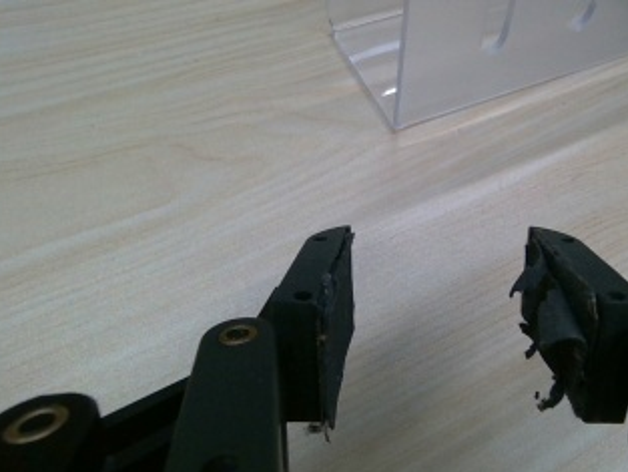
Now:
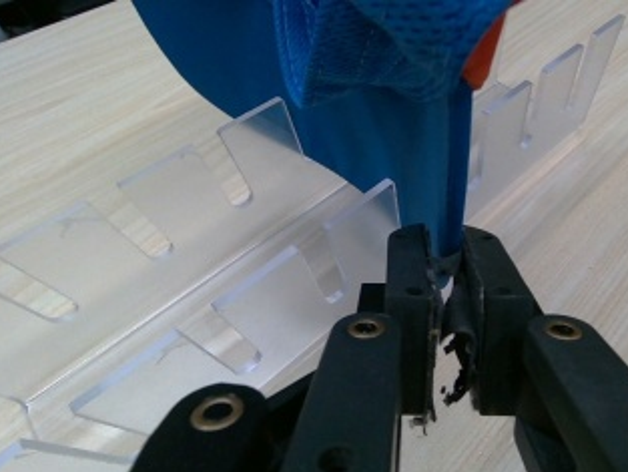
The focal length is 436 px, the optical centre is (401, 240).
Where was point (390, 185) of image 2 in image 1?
moved
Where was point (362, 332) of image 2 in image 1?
on the gripper
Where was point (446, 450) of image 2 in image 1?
out of view
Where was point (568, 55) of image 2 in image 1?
out of view
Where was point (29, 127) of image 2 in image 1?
out of view
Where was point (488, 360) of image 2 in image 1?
on the gripper
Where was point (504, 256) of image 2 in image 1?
on the gripper
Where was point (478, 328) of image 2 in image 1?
on the gripper
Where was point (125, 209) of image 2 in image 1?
out of view
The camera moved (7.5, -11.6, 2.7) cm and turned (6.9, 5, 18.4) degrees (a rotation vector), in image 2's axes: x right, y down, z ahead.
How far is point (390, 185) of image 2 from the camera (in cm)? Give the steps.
Same point in image 1: it moved, so can't triangulate
Depth ≈ 13.7 cm
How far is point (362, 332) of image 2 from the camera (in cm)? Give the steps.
Same point in image 1: it moves with the camera, so can't triangulate
Depth ≈ 7.4 cm
